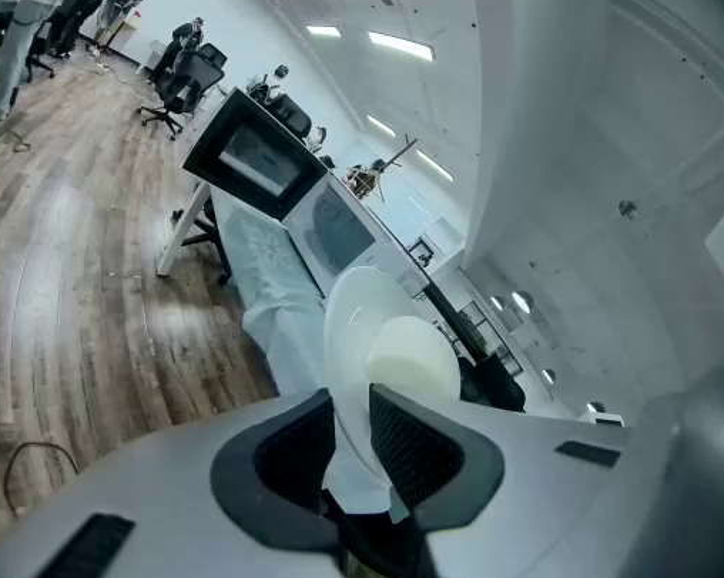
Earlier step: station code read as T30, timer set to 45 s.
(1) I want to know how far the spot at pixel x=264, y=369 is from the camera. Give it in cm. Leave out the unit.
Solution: 111.2
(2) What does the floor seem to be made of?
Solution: Wood or wood-look planks
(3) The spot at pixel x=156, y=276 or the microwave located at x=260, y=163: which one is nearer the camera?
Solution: microwave located at x=260, y=163
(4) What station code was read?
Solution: The station code was T30.
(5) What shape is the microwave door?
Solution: Roughly rectangular
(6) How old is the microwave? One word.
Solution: Unknown
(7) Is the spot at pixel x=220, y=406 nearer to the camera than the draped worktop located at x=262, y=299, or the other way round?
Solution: draped worktop located at x=262, y=299
